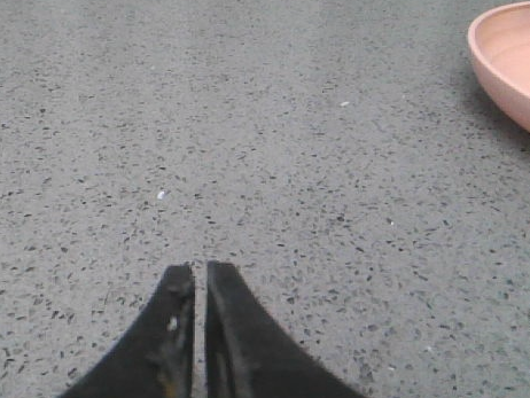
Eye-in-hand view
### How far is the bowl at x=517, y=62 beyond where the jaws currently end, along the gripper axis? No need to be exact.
About 9 in, forward only.

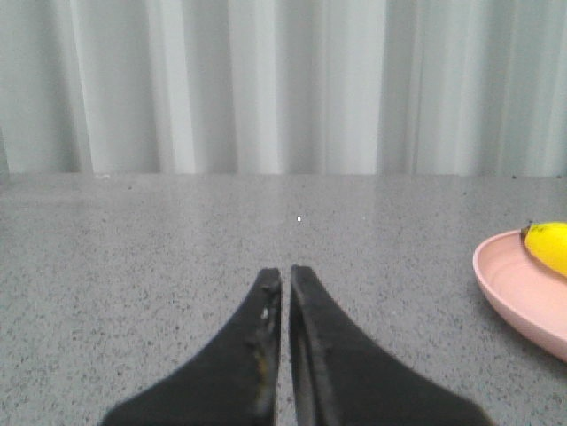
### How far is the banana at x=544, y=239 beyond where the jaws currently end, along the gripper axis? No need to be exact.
About 8 in, forward only.

